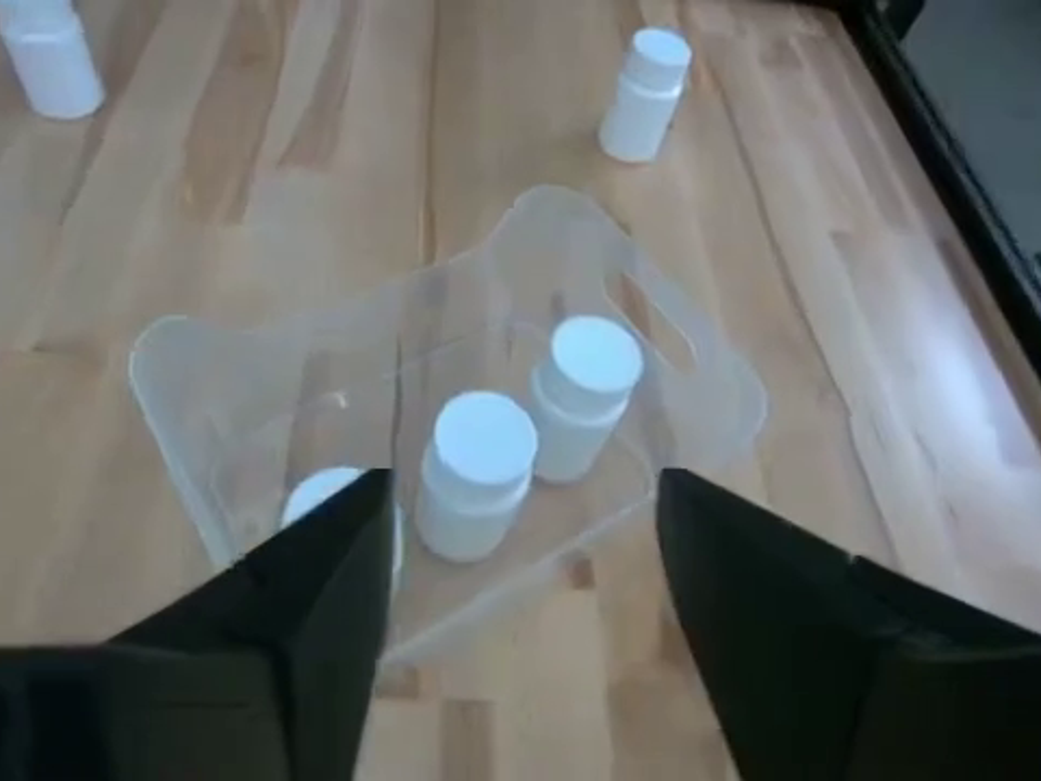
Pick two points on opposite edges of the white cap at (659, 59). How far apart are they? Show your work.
Physical size ≈ 3.5 cm
Endpoints: (629, 48), (686, 69)
Apparent size = √((686 - 629)² + (69 - 48)²) = 61 px
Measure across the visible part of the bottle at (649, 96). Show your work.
Physical size ≈ 3.7 cm
Endpoints: (618, 85), (675, 106)
Apparent size = √((675 - 618)² + (106 - 85)²) = 61 px
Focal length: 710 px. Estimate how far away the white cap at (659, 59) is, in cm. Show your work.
Depth = focal length · physical size / apparent size = 710 · 3.5 / 61 = 40.7 cm
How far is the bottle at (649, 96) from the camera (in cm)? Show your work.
Depth = focal length · physical size / apparent size = 710 · 3.7 / 61 = 43.1 cm
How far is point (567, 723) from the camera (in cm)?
26.5
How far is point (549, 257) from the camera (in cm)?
40.2
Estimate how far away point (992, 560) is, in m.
0.33
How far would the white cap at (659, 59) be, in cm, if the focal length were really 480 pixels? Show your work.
Depth = focal length · physical size / apparent size = 480 · 3.5 / 61 = 27.5 cm
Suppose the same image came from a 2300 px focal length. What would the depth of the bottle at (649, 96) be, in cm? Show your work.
Depth = focal length · physical size / apparent size = 2300 · 3.7 / 61 = 139.5 cm
